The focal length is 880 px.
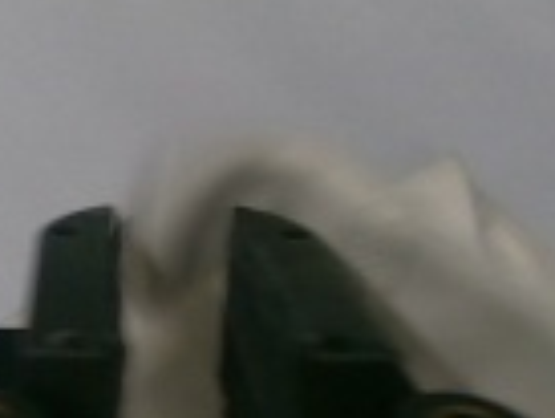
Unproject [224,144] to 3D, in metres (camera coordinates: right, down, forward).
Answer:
(-0.011, -0.013, 0.183)

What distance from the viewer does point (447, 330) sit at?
0.15 m

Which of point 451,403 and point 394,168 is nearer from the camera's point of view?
point 451,403

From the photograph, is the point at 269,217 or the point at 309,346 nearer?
the point at 309,346

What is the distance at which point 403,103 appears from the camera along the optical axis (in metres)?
0.19

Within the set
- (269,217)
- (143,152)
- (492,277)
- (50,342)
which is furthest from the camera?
(143,152)

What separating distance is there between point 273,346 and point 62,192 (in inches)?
4.12

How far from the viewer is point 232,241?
105mm

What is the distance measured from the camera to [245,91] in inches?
7.49

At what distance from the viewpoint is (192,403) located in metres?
0.14

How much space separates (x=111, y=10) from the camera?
0.20 m

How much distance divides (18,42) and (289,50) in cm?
6.1

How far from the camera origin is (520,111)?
0.19 metres

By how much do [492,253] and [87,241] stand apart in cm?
8.9

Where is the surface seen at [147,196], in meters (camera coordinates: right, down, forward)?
(-0.026, -0.002, 0.175)

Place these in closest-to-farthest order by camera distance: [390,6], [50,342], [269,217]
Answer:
[50,342] → [269,217] → [390,6]

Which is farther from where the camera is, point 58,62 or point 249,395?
point 58,62

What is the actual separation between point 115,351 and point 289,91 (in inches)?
4.85

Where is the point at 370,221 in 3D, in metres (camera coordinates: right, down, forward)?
(0.016, 0.002, 0.169)

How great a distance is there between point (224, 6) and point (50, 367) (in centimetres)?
14.3

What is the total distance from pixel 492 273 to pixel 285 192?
0.04m

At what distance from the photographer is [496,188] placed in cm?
17.9

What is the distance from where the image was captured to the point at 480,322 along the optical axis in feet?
0.51
